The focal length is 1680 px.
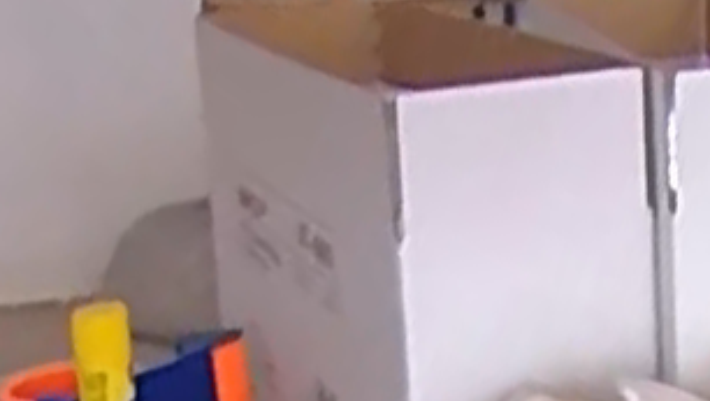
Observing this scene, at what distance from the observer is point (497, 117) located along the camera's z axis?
830 millimetres

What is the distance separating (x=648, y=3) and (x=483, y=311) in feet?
1.436

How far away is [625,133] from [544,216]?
0.070m

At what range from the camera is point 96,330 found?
0.957 metres

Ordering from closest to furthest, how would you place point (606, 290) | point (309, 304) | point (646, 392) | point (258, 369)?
point (646, 392), point (606, 290), point (309, 304), point (258, 369)

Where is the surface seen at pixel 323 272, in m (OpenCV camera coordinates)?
(-0.016, 0.038, 0.909)

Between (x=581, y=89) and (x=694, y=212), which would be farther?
(x=694, y=212)

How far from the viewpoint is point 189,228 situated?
105.80 inches

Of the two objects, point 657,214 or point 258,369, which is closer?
point 657,214

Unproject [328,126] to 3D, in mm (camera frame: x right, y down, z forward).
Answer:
(-13, -38, 865)

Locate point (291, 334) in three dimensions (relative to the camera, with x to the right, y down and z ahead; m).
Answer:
(-0.037, 0.078, 0.993)

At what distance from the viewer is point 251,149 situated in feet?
3.341

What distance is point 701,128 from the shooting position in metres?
0.853

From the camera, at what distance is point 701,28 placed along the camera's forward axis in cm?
118.8

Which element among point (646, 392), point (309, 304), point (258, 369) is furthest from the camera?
point (258, 369)

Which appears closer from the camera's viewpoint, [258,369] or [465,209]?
[465,209]

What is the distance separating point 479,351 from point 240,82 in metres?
0.245

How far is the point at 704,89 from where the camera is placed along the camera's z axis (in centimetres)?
82.8

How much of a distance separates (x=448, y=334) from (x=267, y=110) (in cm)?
17.9

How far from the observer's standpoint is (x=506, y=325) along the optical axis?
2.874ft

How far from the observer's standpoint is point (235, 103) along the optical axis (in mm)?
1046

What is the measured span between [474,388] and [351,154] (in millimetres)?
151

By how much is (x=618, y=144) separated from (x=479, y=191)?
87 mm
